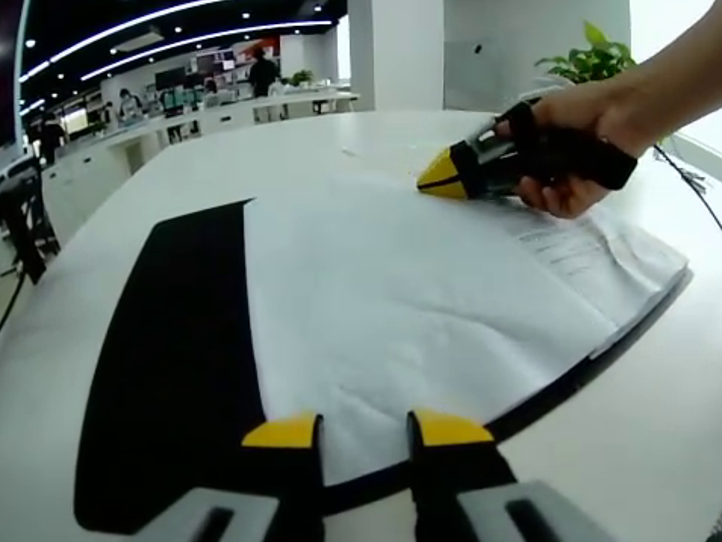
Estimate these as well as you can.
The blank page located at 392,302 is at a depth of 0.18 metres.
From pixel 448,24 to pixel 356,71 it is 1.46 metres.
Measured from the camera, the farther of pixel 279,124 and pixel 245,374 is pixel 279,124.
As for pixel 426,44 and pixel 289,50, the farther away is pixel 289,50.
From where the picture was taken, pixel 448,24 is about 2.83 metres away.
